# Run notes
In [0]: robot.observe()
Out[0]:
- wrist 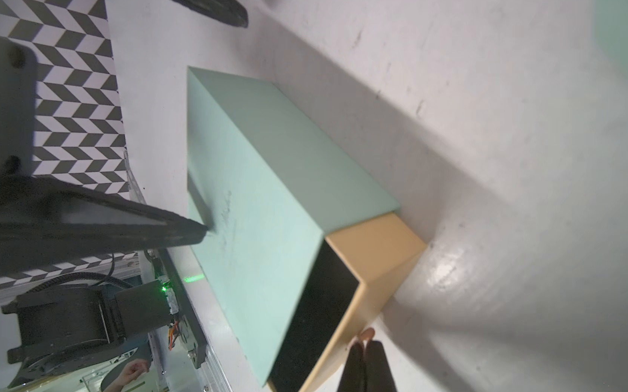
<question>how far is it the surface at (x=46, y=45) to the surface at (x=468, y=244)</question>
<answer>About 61.2 centimeters apart.</answer>
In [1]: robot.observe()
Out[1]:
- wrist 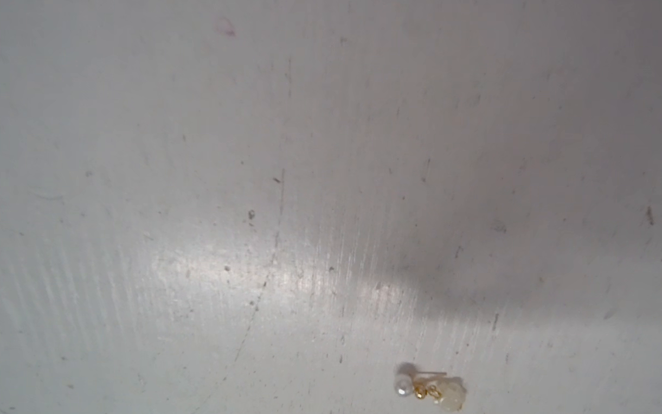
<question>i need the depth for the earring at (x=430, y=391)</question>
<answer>That's 12.8 centimeters.</answer>
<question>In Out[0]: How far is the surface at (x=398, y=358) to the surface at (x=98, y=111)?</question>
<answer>Close to 63.2 centimeters.</answer>
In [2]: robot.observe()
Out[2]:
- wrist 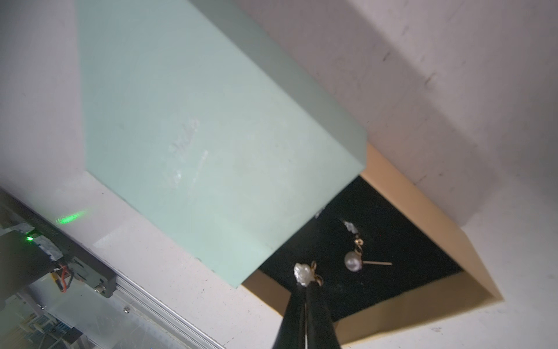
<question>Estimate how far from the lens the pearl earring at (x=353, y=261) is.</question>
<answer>That's 10.2 centimeters.</answer>
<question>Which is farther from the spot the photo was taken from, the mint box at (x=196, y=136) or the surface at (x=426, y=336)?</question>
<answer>I'd go with the surface at (x=426, y=336).</answer>
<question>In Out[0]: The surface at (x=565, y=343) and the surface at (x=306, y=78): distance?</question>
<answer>About 11.4 centimeters, straight-line.</answer>
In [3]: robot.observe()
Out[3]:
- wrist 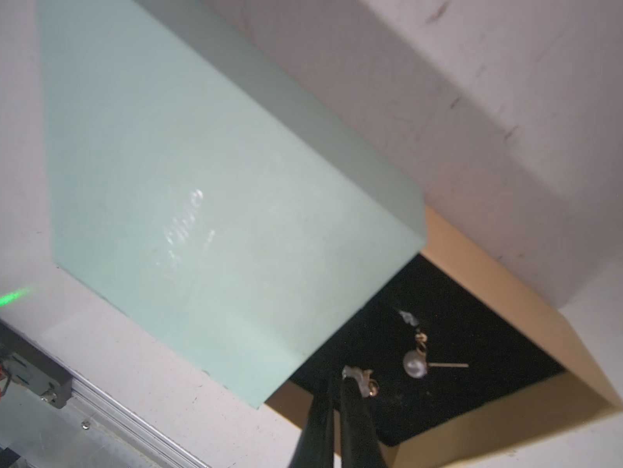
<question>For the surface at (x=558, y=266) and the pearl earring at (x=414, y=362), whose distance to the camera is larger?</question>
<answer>Probably the pearl earring at (x=414, y=362).</answer>
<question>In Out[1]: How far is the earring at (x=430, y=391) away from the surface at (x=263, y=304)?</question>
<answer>I get 6.8 centimeters.</answer>
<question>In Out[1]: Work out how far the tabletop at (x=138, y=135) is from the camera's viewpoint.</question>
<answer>Somewhere near 10.4 centimeters.</answer>
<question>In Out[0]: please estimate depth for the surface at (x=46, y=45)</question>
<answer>Roughly 42.9 centimeters.</answer>
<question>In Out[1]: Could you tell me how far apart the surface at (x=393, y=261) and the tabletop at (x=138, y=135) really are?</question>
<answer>Close to 8.2 centimeters.</answer>
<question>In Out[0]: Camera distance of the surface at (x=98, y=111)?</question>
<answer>Roughly 51.4 centimeters from the viewpoint.</answer>
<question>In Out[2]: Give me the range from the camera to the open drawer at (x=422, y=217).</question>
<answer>It's 7.1 centimeters away.</answer>
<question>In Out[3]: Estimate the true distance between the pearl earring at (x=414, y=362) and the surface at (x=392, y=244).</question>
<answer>Around 7.1 centimeters, point to point.</answer>
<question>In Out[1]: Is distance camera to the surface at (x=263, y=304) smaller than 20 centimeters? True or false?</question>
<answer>true</answer>
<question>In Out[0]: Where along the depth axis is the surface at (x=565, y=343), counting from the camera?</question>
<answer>5.4 centimeters from the camera.</answer>
